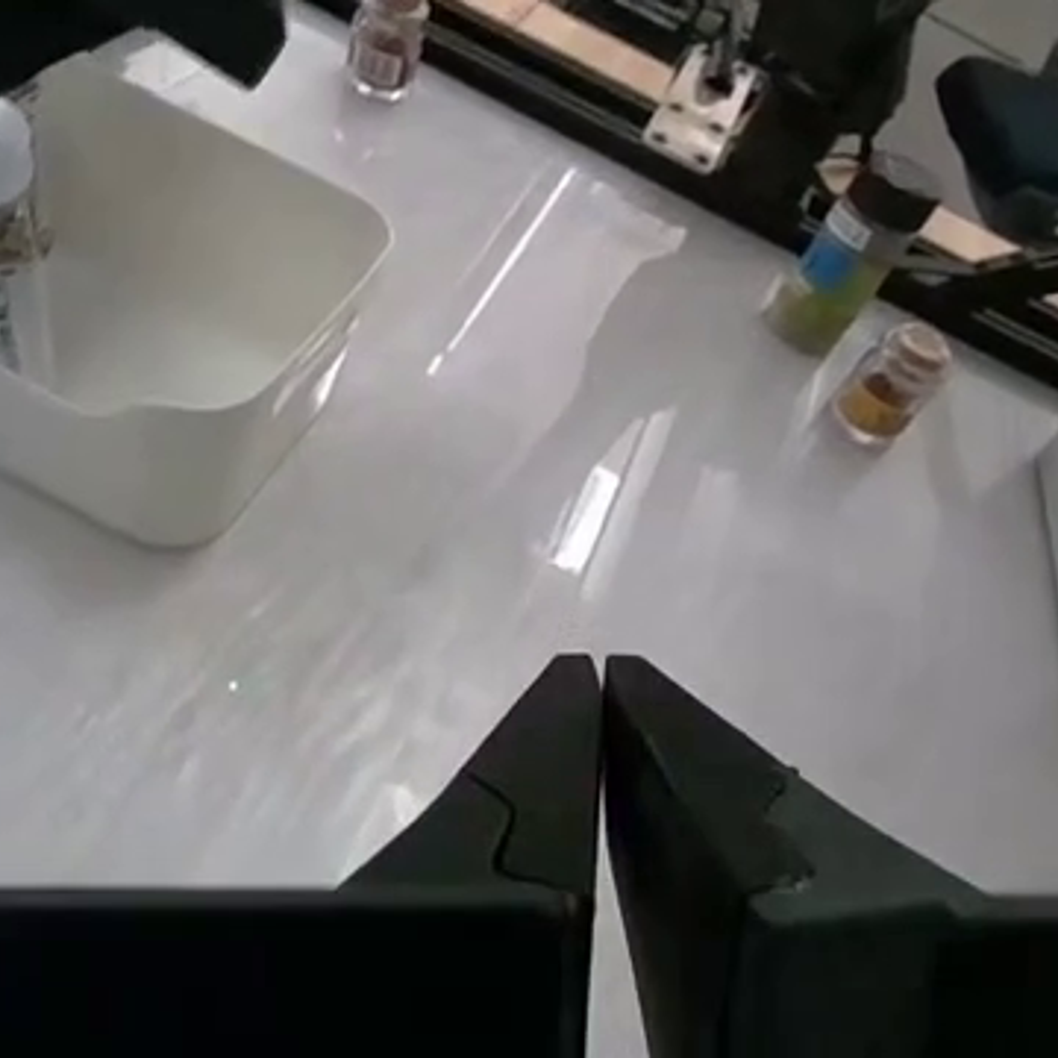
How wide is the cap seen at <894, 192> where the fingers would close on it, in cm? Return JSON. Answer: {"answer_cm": 4.1}
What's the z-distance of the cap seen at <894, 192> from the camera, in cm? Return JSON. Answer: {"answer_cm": 46.7}
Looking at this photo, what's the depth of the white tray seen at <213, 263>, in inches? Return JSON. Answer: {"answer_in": 15.2}
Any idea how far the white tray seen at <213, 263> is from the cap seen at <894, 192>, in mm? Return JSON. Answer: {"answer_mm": 326}
